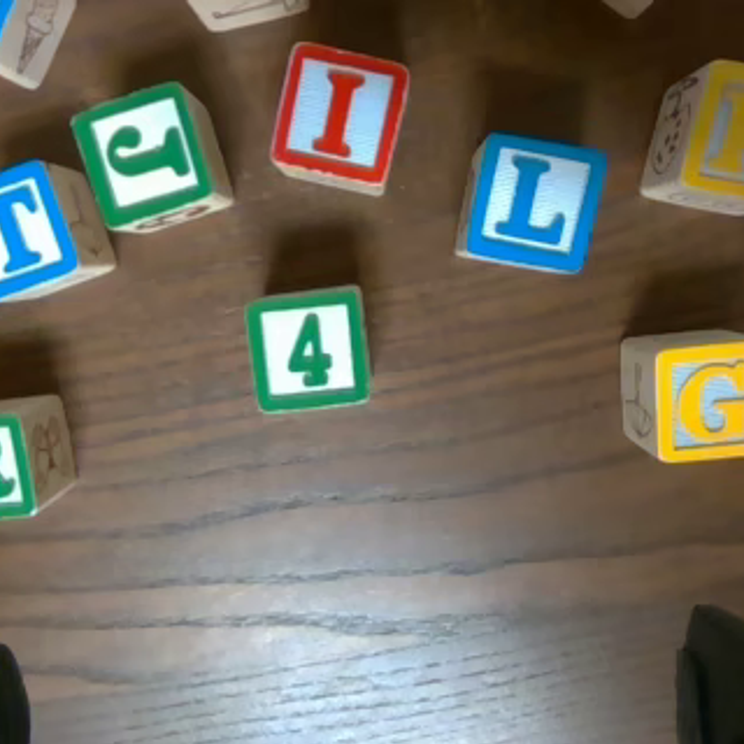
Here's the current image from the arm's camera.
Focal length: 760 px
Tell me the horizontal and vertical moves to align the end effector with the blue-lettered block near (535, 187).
50 millimetres right, then 45 millimetres up

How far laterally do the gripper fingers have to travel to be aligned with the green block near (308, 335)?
6 millimetres left

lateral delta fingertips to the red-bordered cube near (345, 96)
3 millimetres right

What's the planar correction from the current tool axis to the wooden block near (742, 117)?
98 millimetres right, then 62 millimetres up

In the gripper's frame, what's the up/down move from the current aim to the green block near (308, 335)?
8 millimetres up

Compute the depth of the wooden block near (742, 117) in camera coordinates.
~179 millimetres

